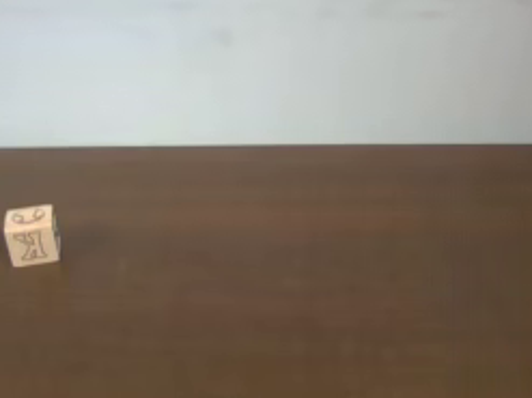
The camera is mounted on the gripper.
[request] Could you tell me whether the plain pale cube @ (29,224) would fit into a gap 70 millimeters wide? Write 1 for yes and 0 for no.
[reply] 1
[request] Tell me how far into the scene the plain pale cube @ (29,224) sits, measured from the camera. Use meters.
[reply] 0.456 meters
